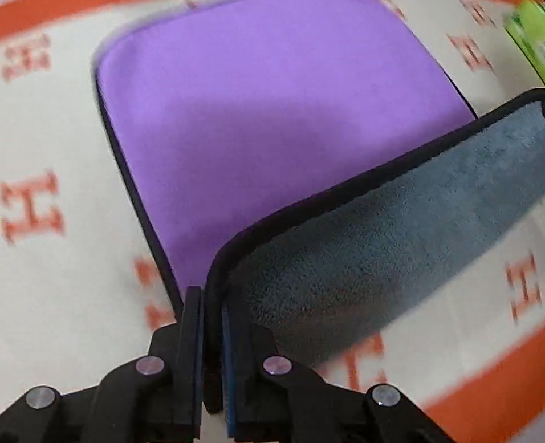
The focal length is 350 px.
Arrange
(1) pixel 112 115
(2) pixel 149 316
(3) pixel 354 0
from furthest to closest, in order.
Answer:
(3) pixel 354 0, (1) pixel 112 115, (2) pixel 149 316

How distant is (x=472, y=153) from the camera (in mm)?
164

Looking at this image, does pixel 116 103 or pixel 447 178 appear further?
pixel 116 103

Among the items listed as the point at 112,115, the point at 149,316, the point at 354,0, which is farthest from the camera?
the point at 354,0

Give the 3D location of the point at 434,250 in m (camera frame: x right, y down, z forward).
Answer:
(0.086, 0.015, 0.171)

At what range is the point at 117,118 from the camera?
212mm

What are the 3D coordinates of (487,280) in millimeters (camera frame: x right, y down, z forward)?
(168, 45, 232)

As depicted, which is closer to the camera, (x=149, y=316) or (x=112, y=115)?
(x=149, y=316)

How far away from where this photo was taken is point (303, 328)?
0.485 feet

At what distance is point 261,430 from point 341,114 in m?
0.220

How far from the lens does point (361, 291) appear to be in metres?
0.156

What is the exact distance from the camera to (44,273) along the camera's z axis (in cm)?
18.2

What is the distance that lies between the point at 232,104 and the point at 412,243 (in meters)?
0.147

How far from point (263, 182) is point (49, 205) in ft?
0.458

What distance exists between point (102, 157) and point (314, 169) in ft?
0.459

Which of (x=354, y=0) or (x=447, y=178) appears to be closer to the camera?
(x=447, y=178)

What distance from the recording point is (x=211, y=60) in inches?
9.37

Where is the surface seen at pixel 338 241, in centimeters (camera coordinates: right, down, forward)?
(2.8, 0.8, 14.6)

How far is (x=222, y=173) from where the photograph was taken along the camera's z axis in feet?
0.703

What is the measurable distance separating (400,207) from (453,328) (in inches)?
4.82

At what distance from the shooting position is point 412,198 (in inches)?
6.18

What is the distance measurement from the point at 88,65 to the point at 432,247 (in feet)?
0.889

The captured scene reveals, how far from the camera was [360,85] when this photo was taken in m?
0.254
